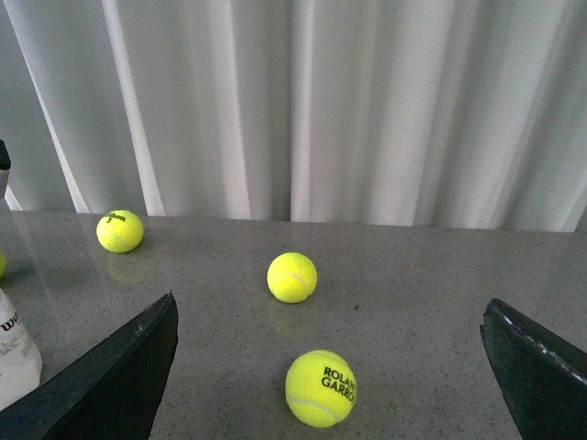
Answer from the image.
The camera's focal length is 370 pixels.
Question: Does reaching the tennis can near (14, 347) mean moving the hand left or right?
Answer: left

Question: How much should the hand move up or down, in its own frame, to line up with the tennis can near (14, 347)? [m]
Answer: down 0.192

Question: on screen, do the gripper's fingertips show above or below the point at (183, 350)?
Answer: Above

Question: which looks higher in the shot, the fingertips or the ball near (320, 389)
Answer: The fingertips

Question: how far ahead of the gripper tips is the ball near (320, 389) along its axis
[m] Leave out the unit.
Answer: 0.128

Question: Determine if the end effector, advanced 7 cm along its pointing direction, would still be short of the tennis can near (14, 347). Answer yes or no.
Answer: Yes

